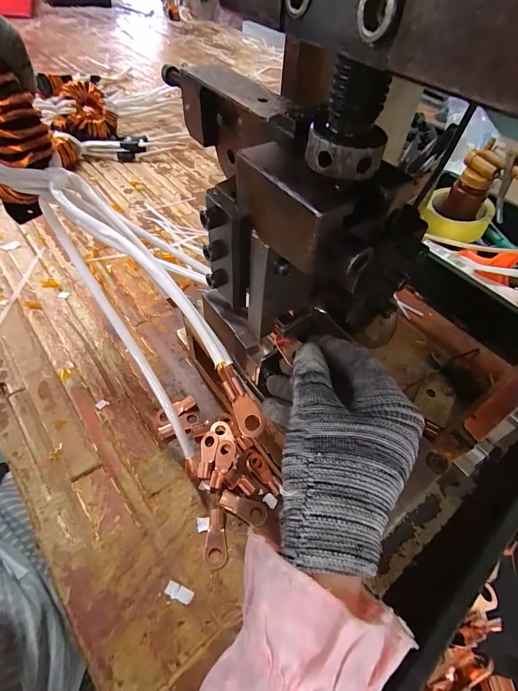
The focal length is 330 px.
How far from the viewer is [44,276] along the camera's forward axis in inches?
17.29

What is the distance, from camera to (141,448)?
31.1 centimetres

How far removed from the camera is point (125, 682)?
21.5cm

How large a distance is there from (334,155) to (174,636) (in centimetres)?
30.9

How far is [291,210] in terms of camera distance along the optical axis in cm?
12.7

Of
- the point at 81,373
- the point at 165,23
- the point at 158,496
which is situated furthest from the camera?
the point at 165,23

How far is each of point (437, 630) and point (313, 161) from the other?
0.855ft

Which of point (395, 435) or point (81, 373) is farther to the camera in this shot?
point (81, 373)

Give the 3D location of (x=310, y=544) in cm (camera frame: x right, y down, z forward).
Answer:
(2.2, 8.3, 13.4)

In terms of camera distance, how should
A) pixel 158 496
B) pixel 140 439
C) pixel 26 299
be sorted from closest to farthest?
pixel 158 496 < pixel 140 439 < pixel 26 299

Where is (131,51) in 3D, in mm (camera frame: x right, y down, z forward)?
(-395, -916, 1051)

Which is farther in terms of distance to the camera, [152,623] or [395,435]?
[152,623]

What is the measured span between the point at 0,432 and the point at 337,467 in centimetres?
32.1

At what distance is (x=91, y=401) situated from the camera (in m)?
0.338

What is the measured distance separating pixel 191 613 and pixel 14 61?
0.385 metres

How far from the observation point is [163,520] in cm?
27.6

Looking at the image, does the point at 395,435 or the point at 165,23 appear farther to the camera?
the point at 165,23

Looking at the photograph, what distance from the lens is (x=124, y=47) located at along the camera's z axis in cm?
106.2

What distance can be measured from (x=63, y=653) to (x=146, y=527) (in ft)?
0.515

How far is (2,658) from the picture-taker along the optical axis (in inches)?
10.24

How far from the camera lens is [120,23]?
116.3 cm

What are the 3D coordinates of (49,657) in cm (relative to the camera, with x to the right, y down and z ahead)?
(-18.2, 27.2, 28.7)

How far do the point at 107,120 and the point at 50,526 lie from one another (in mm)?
683
